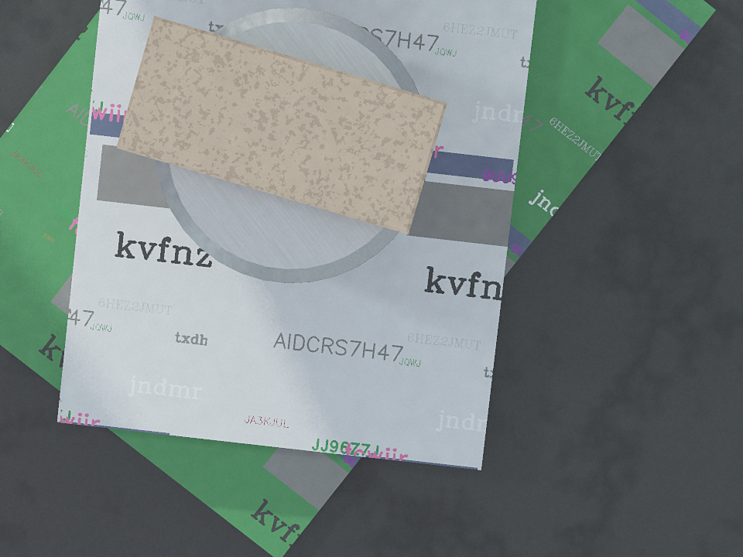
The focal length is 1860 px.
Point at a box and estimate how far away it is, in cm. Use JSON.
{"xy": [281, 124], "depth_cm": 46.4}
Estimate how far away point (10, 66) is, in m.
0.628
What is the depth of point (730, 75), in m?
0.627
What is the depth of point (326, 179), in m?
0.465
